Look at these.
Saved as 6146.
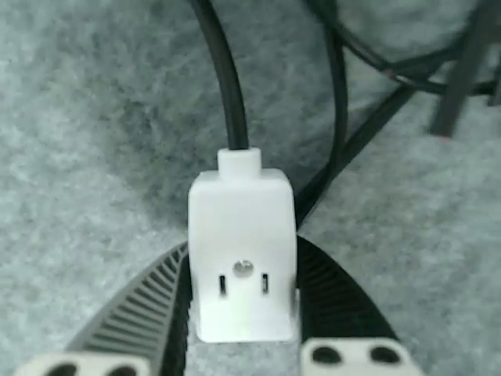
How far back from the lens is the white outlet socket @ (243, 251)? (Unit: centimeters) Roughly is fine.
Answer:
Roughly 10 cm.
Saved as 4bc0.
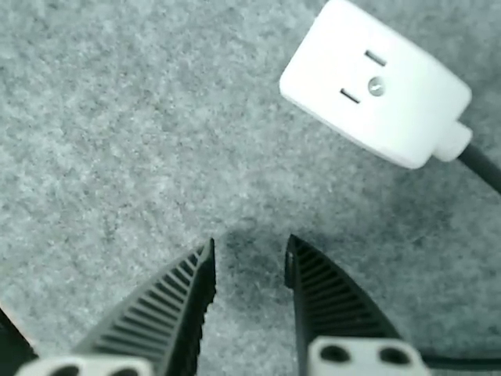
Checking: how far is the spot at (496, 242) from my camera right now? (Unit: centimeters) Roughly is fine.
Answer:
It's roughly 12 cm from the lens.
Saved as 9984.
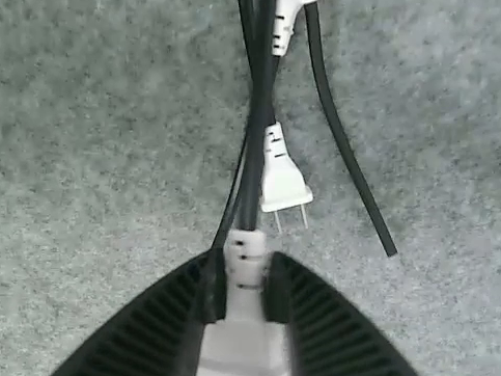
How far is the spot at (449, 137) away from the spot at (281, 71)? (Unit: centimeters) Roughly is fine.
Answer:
Close to 9 cm.
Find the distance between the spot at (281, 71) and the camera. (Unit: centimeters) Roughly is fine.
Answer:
Roughly 20 cm from the viewpoint.
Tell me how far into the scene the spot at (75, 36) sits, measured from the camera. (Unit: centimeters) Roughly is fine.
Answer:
Maybe 19 cm.
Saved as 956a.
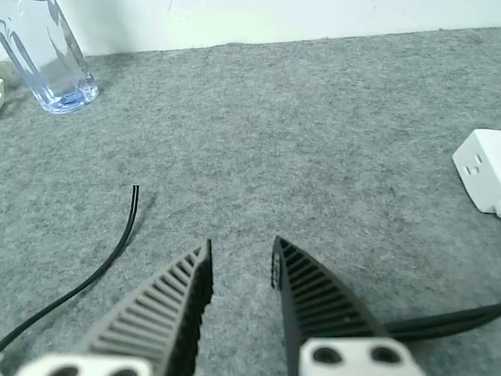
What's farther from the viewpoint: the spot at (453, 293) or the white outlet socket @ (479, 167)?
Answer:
The white outlet socket @ (479, 167), I'd say.
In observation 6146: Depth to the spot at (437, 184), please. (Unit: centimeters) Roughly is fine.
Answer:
Looks like 13 cm.
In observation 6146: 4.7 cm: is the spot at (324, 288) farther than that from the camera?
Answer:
yes
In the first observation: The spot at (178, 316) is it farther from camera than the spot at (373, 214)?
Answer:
no
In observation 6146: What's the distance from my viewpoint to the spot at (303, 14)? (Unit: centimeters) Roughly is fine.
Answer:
It's about 10 cm away.
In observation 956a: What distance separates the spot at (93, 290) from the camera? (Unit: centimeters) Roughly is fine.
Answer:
Its depth is about 22 cm.
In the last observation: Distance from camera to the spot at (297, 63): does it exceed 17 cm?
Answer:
yes
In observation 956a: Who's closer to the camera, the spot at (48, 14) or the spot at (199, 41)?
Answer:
That's the spot at (48, 14).
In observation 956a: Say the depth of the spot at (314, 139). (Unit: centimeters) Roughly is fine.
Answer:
Approximately 29 cm.
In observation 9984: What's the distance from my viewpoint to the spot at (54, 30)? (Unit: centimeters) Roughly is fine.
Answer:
It's roughly 19 cm from the lens.
